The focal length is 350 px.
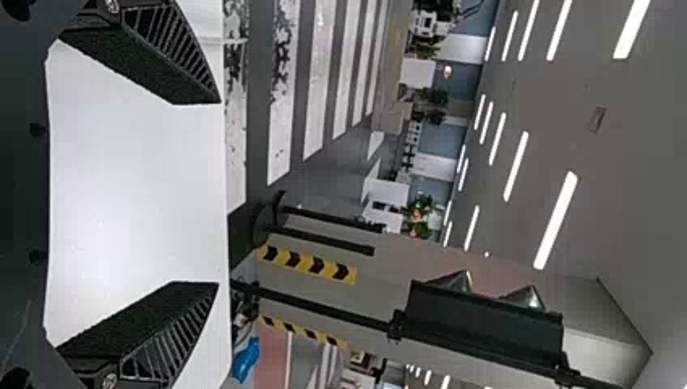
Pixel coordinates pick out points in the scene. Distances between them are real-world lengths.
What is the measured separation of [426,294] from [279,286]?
1.431 metres

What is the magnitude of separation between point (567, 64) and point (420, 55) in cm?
474.6

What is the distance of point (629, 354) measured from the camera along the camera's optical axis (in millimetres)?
2210

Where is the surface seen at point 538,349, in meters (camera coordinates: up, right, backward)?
(-0.726, 0.904, -1.615)

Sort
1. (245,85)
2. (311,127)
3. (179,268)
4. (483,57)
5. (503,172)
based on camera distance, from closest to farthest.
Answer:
(179,268) < (245,85) < (311,127) < (503,172) < (483,57)

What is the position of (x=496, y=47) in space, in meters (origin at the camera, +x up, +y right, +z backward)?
(4.709, 4.955, -11.318)

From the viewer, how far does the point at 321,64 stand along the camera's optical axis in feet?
10.821

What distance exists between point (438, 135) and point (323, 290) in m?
12.564

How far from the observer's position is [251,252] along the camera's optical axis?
104.76 inches

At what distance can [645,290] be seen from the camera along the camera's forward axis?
91.95 inches

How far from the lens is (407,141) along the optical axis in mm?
14590

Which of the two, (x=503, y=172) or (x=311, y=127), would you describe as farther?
(x=503, y=172)

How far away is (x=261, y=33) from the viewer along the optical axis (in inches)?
84.25

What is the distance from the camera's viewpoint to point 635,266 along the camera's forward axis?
248.2 centimetres

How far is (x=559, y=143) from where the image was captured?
439.7 centimetres

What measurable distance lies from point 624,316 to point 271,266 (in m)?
2.598

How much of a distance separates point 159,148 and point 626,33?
14.123 ft

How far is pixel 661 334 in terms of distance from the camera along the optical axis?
84.04 inches

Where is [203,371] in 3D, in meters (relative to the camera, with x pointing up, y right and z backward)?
(-0.380, -0.297, -0.738)

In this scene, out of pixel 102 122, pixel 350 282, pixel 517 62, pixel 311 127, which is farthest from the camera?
pixel 517 62

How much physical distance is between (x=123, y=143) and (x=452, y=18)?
9944mm

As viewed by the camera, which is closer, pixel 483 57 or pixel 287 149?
pixel 287 149

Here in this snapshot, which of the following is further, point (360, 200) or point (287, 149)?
point (360, 200)
